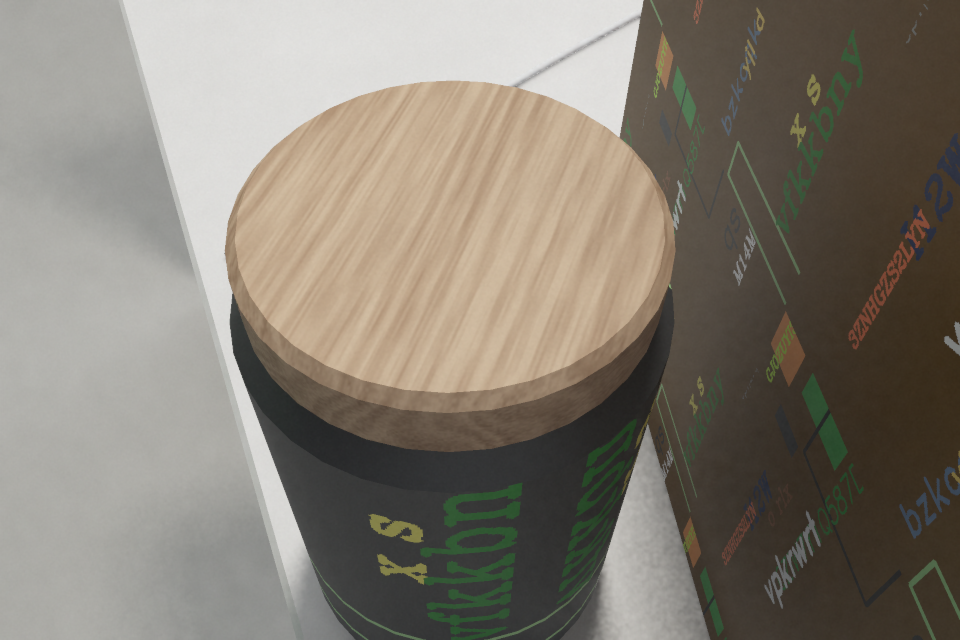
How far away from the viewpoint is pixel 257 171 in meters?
0.146

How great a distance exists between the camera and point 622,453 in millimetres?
150

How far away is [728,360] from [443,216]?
8.3 centimetres

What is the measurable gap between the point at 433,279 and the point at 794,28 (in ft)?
0.245

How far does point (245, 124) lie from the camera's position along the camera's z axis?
13.57 inches

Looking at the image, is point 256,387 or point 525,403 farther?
point 256,387

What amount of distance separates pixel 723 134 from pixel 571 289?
71 mm

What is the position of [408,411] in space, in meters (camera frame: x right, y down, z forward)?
(-0.010, 0.013, 0.120)

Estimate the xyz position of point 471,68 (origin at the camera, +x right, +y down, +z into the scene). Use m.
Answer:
(-0.004, -0.106, 0.368)

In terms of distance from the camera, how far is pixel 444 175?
0.146 m

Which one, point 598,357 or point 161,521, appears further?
point 161,521

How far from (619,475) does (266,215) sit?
0.077m

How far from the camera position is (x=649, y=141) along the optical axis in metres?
0.232

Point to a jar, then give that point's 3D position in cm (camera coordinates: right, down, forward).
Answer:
[453,350], at (-0.4, 0.4, 12.4)

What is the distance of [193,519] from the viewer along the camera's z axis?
3.167 ft

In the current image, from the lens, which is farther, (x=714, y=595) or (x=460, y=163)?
(x=714, y=595)

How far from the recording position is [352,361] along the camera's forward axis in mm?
123

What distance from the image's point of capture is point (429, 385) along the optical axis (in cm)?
12.0
